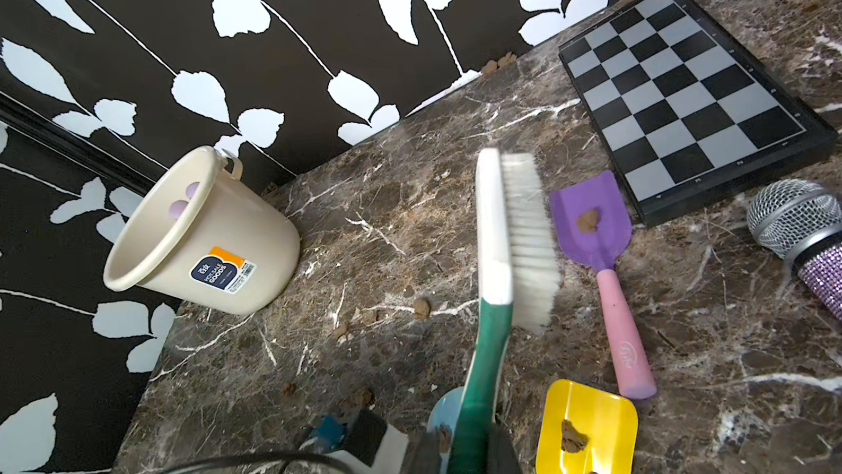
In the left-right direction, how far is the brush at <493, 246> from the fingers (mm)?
Right: 11mm.
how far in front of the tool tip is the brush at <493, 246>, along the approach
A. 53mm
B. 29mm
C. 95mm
A
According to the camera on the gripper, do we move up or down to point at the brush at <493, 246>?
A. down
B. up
B
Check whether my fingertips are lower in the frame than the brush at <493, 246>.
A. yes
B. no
A
